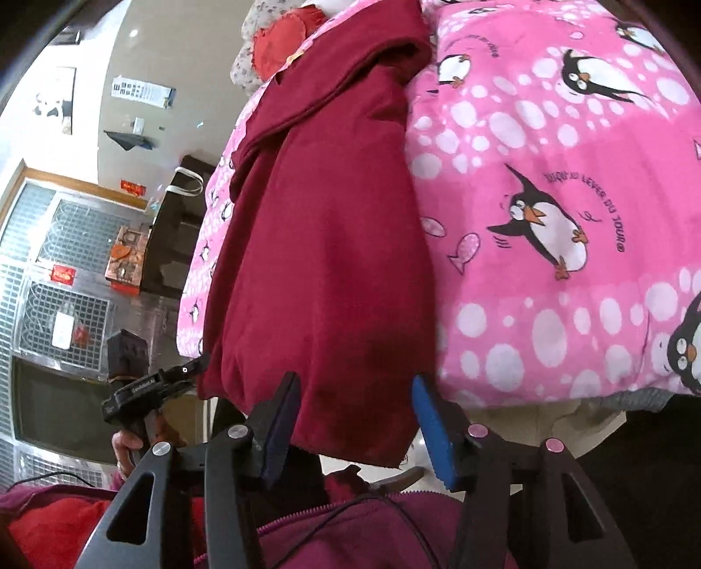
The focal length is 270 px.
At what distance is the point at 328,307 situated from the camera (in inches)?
5.33

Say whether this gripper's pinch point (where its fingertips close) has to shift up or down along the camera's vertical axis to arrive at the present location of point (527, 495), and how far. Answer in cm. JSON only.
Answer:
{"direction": "down", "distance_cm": 2.0}

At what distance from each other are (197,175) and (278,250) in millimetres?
1930

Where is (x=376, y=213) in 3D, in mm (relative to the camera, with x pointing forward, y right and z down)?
(141, 13, -53)

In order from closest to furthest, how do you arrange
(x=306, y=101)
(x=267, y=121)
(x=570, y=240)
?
(x=570, y=240)
(x=306, y=101)
(x=267, y=121)

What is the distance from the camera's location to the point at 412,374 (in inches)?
4.86

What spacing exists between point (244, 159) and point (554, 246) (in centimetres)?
38.2

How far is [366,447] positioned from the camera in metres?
0.13

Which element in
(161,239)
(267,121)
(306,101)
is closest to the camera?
(306,101)

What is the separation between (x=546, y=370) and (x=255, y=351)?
0.601 ft

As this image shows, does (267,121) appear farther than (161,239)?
No

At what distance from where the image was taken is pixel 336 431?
0.13 metres

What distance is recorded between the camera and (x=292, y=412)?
0.10m

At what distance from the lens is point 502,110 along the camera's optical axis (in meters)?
0.10

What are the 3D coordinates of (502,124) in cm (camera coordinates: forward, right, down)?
(10.3, 8.1, -10.1)

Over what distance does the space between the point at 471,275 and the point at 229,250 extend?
0.28m

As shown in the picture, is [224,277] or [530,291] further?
[224,277]

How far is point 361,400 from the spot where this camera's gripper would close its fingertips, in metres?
0.008

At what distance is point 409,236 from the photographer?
0.425 feet

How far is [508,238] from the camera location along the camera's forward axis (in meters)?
0.10

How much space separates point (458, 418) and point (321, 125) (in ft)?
0.90

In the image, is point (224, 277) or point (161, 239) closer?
point (224, 277)

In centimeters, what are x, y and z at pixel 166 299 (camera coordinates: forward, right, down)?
(204.8, -170.7, -10.5)

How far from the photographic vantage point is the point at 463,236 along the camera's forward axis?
0.12 meters

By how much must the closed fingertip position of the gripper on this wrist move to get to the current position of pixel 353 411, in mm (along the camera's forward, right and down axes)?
(1, -1, 15)

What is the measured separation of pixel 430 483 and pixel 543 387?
0.67 meters

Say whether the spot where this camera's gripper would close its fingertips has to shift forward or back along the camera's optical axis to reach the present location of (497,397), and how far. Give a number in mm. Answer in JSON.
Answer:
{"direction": "back", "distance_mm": 26}
